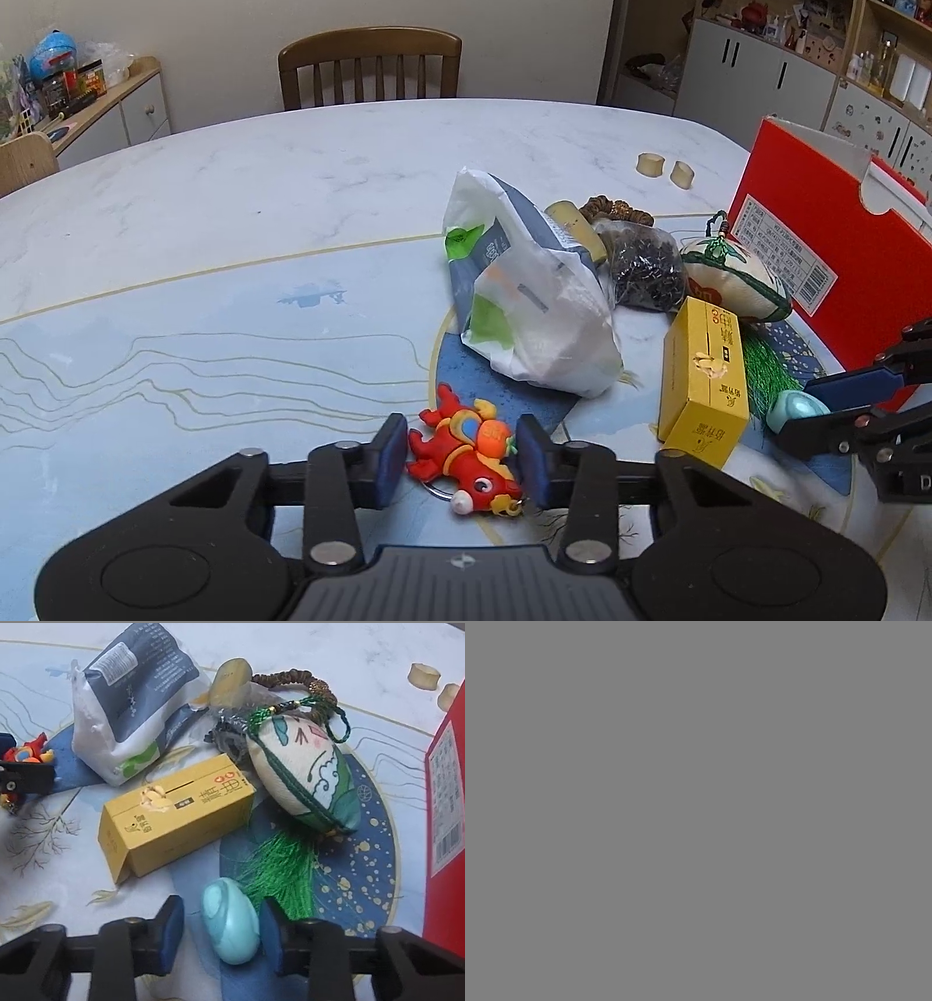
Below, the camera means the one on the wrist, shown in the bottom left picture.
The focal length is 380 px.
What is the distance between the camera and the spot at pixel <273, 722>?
Its depth is about 17.3 cm.
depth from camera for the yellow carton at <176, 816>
Looks like 16.5 cm.
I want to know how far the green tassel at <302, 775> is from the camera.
I'd estimate 16.2 cm.
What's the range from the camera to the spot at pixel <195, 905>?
The depth is 17.2 cm.
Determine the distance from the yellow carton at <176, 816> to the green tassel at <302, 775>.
That's roughly 5.8 cm.
